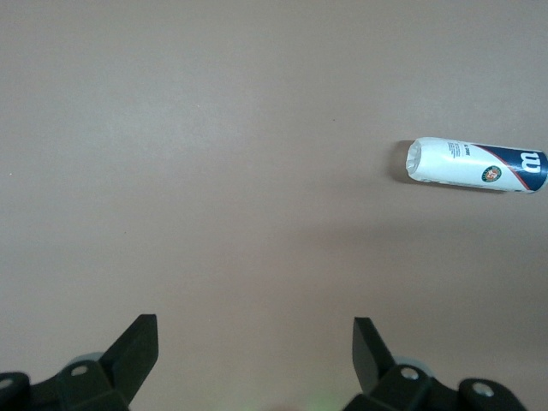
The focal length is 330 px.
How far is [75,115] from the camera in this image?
589mm

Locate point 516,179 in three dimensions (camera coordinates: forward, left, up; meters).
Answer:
(0.535, -0.391, 0.049)

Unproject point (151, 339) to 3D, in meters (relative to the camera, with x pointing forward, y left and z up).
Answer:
(0.146, 0.055, -0.058)

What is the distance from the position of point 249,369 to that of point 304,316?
0.532ft

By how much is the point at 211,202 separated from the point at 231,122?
0.151 metres

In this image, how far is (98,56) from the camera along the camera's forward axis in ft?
1.872

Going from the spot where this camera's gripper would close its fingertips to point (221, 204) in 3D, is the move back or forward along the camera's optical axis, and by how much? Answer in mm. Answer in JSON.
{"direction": "forward", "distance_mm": 452}

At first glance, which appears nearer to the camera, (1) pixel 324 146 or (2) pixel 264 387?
(1) pixel 324 146

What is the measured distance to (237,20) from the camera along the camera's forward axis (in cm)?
55.9

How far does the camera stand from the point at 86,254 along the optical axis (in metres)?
0.635

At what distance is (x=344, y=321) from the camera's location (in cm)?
65.9

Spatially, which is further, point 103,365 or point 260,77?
point 260,77

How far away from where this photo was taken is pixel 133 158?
1.976ft

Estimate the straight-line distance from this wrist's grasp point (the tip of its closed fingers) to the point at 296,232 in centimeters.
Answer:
46.5

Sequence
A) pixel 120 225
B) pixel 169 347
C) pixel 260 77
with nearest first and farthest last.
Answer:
1. pixel 260 77
2. pixel 120 225
3. pixel 169 347

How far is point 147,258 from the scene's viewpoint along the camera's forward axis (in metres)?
0.636

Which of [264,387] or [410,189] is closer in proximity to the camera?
[410,189]

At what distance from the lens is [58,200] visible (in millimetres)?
616

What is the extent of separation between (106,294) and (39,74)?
41.7 centimetres

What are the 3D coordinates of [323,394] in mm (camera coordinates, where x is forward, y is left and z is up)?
(689, -97, -387)

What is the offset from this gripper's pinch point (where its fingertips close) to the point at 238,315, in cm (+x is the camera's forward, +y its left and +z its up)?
(49.3, 6.5, -14.9)

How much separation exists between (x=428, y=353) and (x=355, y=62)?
583mm

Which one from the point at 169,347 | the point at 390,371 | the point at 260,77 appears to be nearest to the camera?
the point at 390,371

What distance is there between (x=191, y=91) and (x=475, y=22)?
50.0 cm

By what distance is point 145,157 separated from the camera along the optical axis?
60.1 cm

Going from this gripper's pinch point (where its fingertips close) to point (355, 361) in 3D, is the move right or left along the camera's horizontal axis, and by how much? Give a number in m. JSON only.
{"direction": "right", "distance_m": 0.045}

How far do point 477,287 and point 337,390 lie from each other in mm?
352
